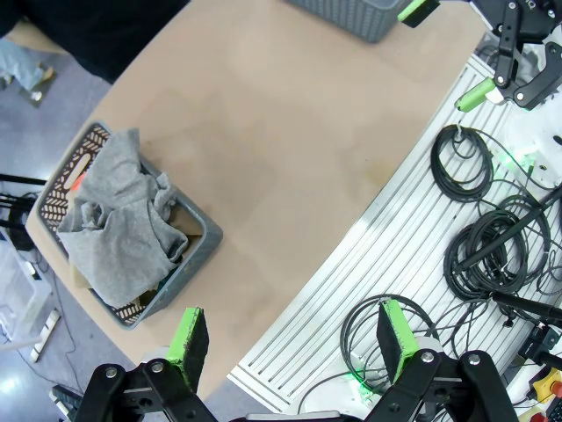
### Does the camera see point (226, 17) from a shorter distance than the grey garment near (114, 229)?
No.

### Where along the depth axis is point (34, 236), counting from the camera? Tell me briefly.
Depth: 60.7 cm.

### What's the depth of point (464, 58) in this frame? Tell me briefly.
Around 54.8 cm.

### Checking: how far is point (493, 158) from my camera right now? Tell me briefly.
Somewhere near 66.6 cm.

### point (507, 309) vs point (18, 137), which is further away
Tell me briefly.
Point (18, 137) lies farther out.

### Distance of point (317, 110) from the lens? Tell me briefly.
56.7 cm or so.

